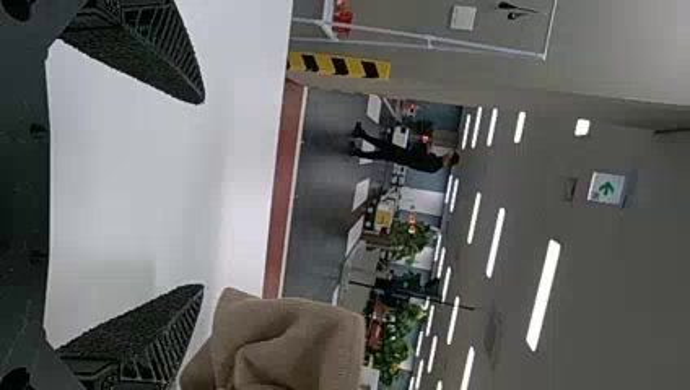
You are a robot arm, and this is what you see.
What's the depth of the spot at (x=498, y=290) in this frame? approx. 5.73 m
Estimate the camera's range to the spot at (x=630, y=335). approx. 2.46 m
Could you estimate how far the spot at (x=656, y=317) is from the camera? approx. 2.26 m
The spot at (x=515, y=270) is how far from the camera? approx. 5.11 m
how far away is the spot at (x=531, y=233) from the spot at (x=630, y=335) approx. 2.36 m
am i right that the spot at (x=267, y=280) is further from camera than the spot at (x=531, y=233)
Write 1 for yes and 0 for no. 0
What is the true 3D distance from the spot at (x=498, y=290) to the spot at (x=277, y=260)? approx. 4.16 m
Give me the range from the camera to the spot at (x=277, y=260). approx. 3.15 m
